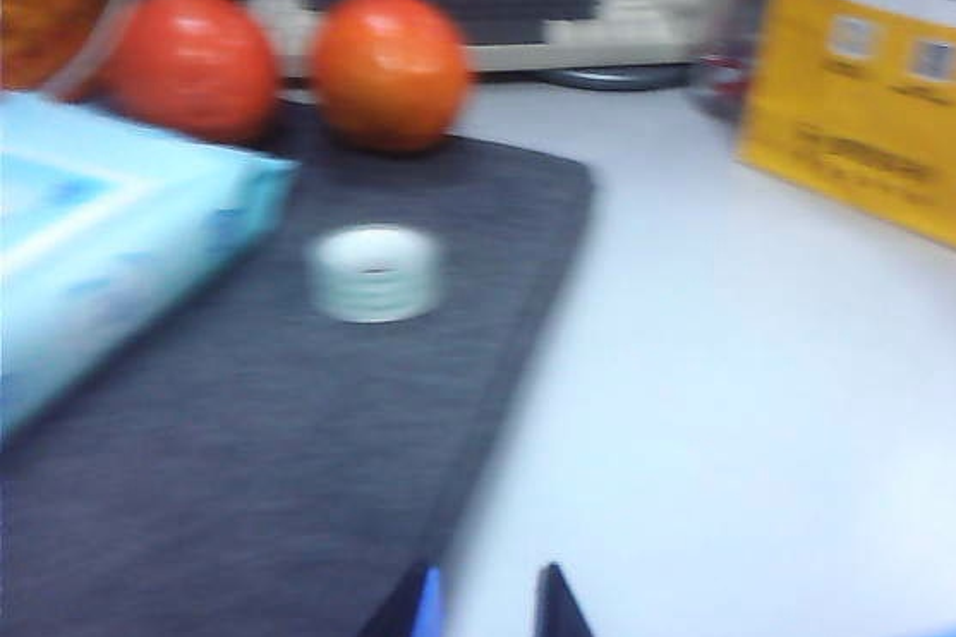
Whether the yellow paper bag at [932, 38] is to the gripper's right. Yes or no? yes
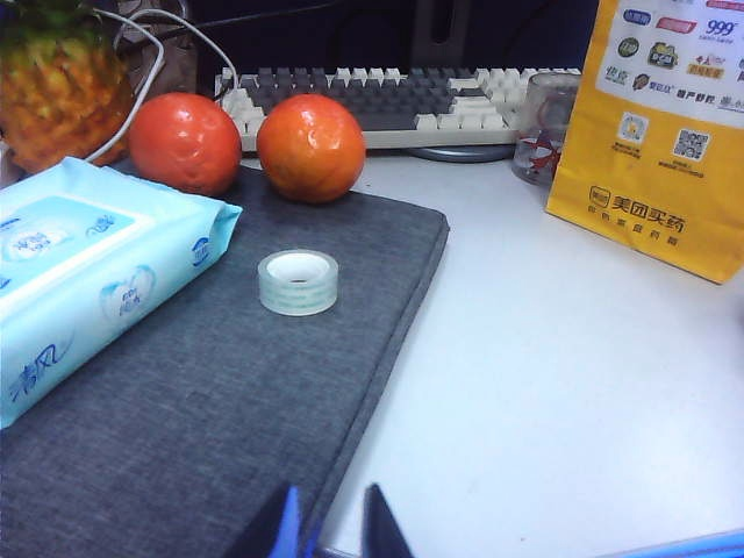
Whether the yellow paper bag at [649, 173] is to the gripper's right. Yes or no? yes
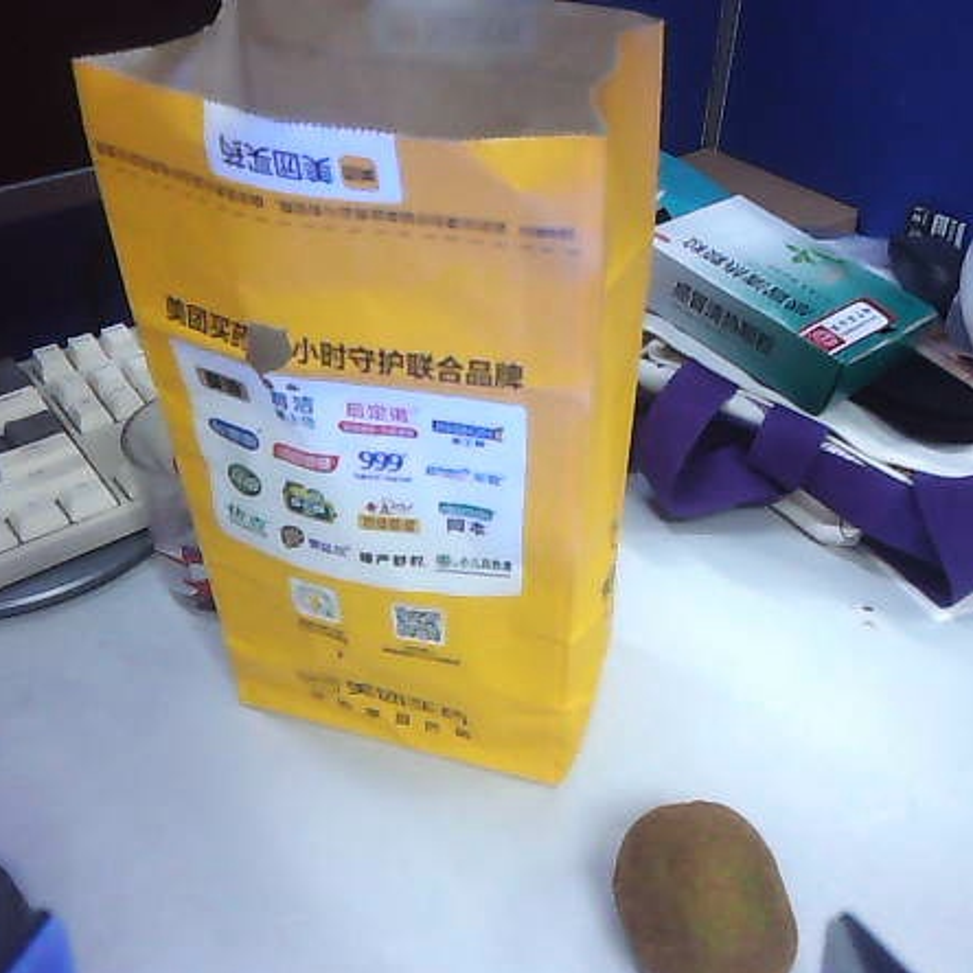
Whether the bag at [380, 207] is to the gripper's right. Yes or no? no
